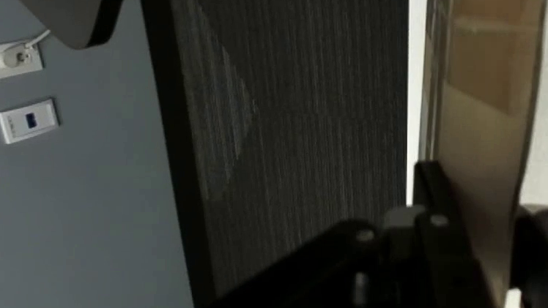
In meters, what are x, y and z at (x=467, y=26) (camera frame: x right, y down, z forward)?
(0.047, -0.031, 0.125)

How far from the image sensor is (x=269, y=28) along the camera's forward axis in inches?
50.76

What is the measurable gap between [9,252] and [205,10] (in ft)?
2.335

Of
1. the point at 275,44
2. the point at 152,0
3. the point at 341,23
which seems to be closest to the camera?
the point at 341,23

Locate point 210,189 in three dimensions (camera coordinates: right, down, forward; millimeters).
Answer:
(-182, 103, 1632)

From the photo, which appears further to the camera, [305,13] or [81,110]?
[81,110]

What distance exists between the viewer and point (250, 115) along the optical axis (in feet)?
4.694

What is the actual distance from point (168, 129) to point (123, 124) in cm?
14.9

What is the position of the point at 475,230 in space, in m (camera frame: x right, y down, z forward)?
(0.051, 0.019, 0.130)

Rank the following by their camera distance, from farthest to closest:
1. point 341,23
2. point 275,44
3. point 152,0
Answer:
point 152,0, point 275,44, point 341,23

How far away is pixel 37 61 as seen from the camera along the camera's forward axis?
1.241 meters

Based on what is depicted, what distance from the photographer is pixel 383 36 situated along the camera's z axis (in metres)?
1.117

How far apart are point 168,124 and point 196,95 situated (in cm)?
11.4

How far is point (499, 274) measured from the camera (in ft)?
0.400

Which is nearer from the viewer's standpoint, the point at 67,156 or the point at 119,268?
the point at 67,156

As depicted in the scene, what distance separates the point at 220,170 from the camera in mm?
1578

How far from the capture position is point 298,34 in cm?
124.4

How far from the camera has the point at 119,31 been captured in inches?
54.67

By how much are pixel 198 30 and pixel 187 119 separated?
0.271 m

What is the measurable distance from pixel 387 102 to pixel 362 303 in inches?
42.61

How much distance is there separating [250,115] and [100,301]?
60.3cm

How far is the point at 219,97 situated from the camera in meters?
1.483

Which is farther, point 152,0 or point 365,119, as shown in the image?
point 152,0
